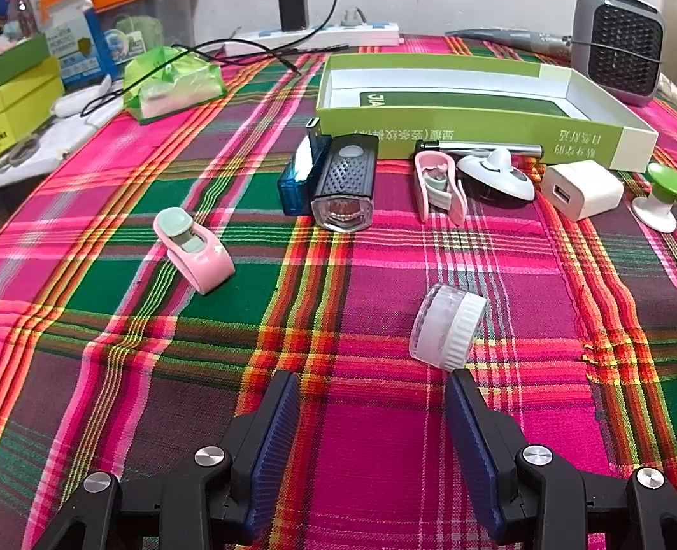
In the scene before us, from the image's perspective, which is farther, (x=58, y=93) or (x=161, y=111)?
(x=58, y=93)

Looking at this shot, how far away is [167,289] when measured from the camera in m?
0.17

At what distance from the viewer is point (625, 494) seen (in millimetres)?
57

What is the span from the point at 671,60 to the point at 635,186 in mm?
769

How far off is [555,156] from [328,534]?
0.796 feet

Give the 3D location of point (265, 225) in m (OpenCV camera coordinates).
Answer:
(-0.037, -0.025, 0.194)

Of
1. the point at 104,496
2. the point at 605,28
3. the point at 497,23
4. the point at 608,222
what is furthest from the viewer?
the point at 497,23

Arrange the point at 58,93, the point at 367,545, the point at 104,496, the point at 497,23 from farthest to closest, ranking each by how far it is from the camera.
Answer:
1. the point at 497,23
2. the point at 58,93
3. the point at 367,545
4. the point at 104,496

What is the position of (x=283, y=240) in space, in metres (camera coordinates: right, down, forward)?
(-0.026, -0.016, 0.185)

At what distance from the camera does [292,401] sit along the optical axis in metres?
0.11

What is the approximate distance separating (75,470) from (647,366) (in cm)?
22.1

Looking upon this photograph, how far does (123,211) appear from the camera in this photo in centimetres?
22.0

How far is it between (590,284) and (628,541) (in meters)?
0.13

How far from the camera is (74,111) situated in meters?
0.42

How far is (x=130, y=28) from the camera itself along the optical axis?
0.51 m

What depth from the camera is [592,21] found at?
28.7 centimetres

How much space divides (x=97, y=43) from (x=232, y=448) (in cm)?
69.7

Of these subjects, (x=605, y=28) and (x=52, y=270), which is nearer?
(x=52, y=270)

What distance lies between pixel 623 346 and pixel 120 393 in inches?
7.80

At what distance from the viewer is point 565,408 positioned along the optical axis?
4.39 inches

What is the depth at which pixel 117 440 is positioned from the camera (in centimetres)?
11.6

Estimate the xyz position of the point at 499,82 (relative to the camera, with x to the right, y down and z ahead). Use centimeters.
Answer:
(14.7, -18.2, 31.4)

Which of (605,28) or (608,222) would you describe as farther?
(605,28)
